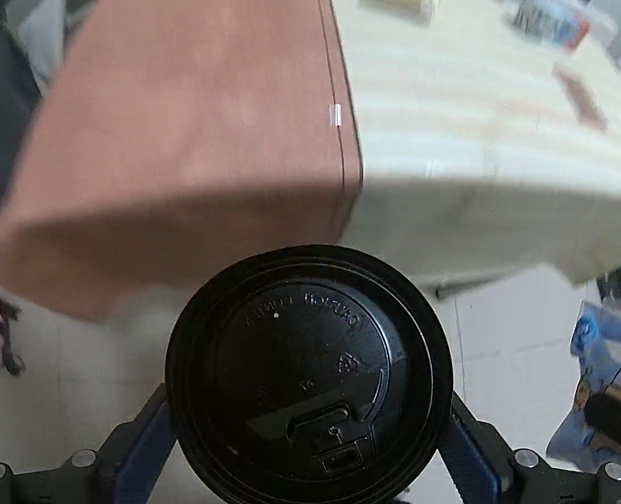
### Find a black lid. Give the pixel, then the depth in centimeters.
[309, 388], 9.7 cm

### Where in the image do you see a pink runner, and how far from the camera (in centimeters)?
[199, 95], 21.1 cm

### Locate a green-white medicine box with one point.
not visible

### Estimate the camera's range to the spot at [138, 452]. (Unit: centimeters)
7.2 cm

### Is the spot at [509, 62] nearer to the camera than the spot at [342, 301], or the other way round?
the spot at [342, 301]

